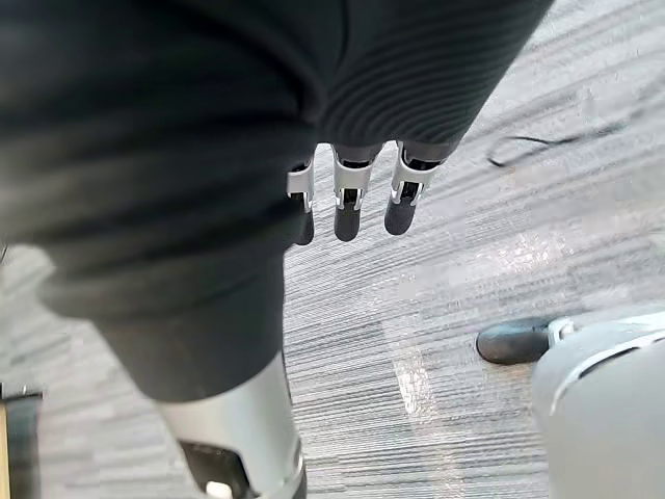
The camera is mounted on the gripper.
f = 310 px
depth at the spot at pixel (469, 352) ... 524 mm
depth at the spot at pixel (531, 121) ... 528 mm
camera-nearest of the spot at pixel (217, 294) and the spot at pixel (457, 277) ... the spot at pixel (217, 294)
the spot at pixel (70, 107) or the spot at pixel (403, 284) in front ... the spot at pixel (70, 107)
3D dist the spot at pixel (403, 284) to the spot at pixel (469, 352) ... 156 mm
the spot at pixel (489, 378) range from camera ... 507 mm
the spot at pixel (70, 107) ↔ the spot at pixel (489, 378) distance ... 593 mm
